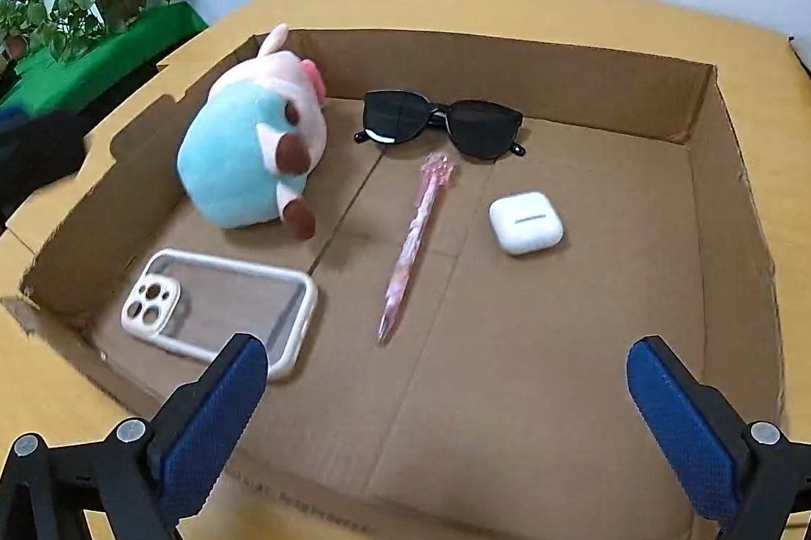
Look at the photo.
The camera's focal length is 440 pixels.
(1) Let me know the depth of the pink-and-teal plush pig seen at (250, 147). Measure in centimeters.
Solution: About 25.6 cm.
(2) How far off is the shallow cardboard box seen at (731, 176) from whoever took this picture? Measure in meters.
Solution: It's roughly 0.230 m from the lens.
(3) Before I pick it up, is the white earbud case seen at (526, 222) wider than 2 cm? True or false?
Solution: True
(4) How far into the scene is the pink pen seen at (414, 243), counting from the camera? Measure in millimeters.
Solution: About 293 mm.
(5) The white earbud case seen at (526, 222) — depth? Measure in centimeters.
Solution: Close to 28.5 cm.
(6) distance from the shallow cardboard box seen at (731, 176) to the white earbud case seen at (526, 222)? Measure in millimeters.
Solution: approx 140 mm
